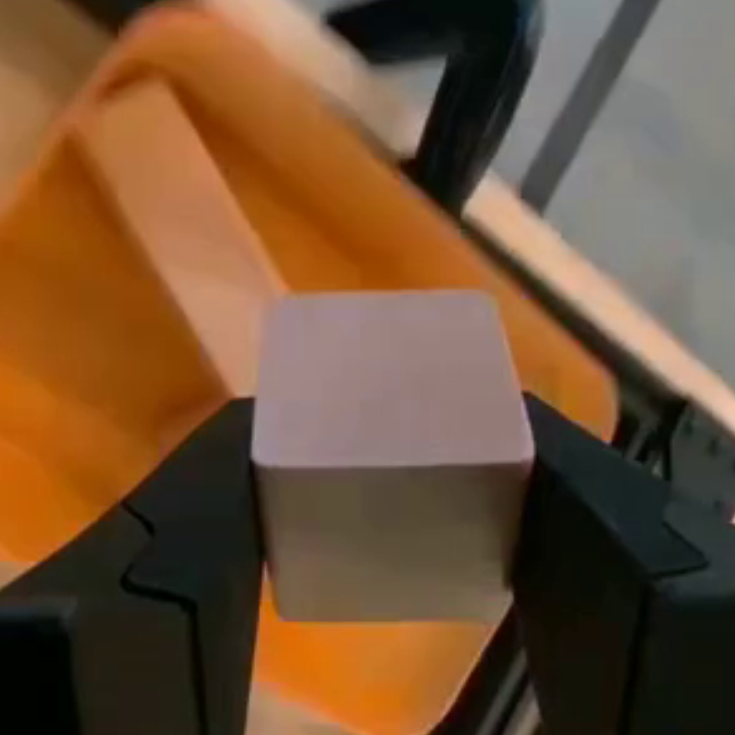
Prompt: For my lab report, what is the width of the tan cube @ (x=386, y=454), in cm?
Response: 2.9cm

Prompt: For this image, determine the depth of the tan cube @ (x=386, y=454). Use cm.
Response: 9.0cm

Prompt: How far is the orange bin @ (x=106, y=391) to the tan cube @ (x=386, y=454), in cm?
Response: 17.7cm

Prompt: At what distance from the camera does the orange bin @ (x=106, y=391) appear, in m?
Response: 0.252m

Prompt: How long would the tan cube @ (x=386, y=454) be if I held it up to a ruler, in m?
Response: 0.042m

